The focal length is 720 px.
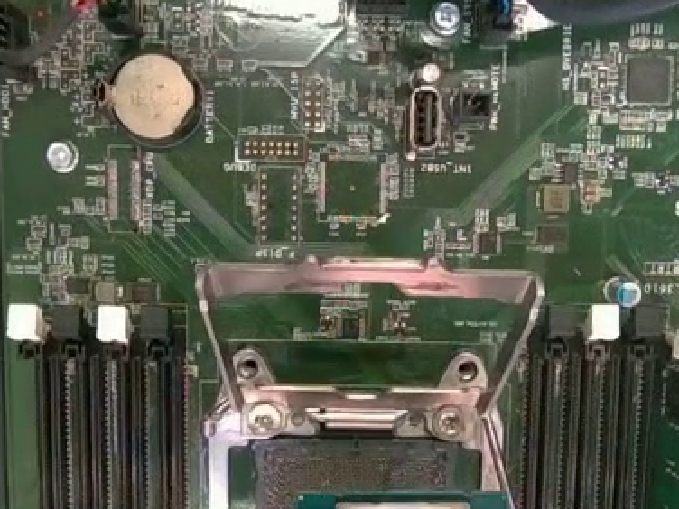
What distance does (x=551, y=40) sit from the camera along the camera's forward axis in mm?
182

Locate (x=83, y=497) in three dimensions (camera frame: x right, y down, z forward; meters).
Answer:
(-0.066, 0.063, 0.181)

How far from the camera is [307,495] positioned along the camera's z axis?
5.81 inches

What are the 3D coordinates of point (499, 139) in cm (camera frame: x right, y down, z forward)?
(4.0, -2.9, 18.2)

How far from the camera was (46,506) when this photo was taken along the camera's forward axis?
0.591 feet

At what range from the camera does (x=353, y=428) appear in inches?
7.01

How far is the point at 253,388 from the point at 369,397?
0.096ft

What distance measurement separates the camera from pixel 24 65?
0.597 feet

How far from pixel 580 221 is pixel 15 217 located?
0.143m

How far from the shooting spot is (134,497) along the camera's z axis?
0.181m

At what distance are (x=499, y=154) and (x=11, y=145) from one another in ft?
0.399

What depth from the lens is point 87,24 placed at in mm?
183

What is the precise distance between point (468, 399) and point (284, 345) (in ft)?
0.162

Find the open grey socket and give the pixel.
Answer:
[347,479]

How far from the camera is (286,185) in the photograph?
18.3cm
